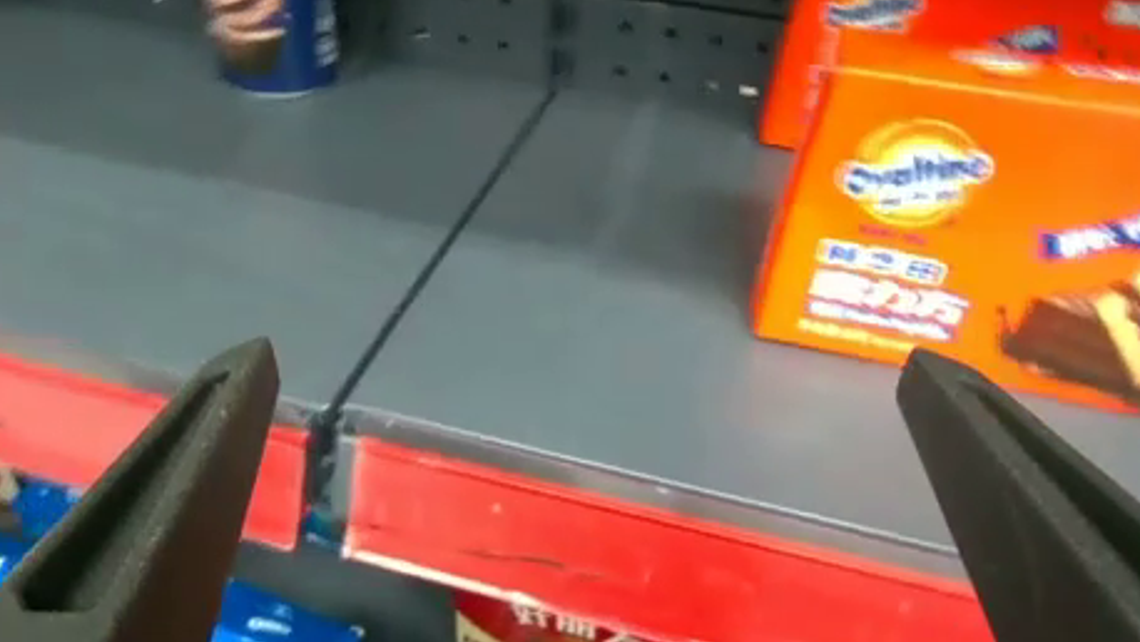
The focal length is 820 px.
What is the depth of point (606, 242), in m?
0.351
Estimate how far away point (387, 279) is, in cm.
32.2
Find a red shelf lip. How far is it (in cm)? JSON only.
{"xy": [869, 628], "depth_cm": 23.5}
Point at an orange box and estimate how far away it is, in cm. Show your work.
Pixel: (1056, 220)
Opposite edges: (1038, 391), (1082, 66)
Apparent size = √((1082 − 1038)² + (391 − 66)²) = 328 px
Physical size ≈ 10.7 cm
Distance = focal length × physical size ÷ apparent size = 820 × 10.7 ÷ 328 = 26.8 cm
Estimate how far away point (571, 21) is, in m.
0.453
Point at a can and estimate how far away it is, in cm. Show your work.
Pixel: (287, 8)
Opposite edges: (209, 24), (335, 12)
Apparent size = √((335 − 209)² + (24 − 12)²) = 127 px
Physical size ≈ 6.4 cm
Distance = focal length × physical size ÷ apparent size = 820 × 6.4 ÷ 127 = 41.3 cm
